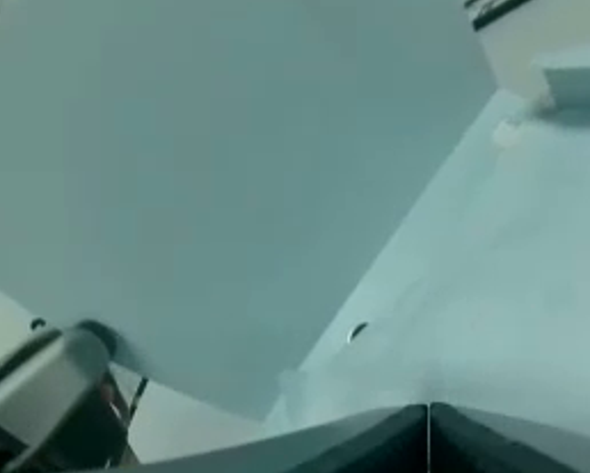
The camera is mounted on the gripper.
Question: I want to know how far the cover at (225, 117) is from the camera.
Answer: Approximately 18.9 cm.

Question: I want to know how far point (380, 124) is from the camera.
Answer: Approximately 22.3 cm.

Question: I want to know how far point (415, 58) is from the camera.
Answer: Approximately 21.6 cm.

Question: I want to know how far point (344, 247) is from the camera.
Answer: Approximately 23.7 cm.

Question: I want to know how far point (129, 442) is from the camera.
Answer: Approximately 52.0 cm.

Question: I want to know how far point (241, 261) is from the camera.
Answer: Approximately 21.5 cm.

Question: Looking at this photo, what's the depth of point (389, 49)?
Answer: Approximately 21.0 cm.

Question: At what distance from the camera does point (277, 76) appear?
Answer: Approximately 19.5 cm.

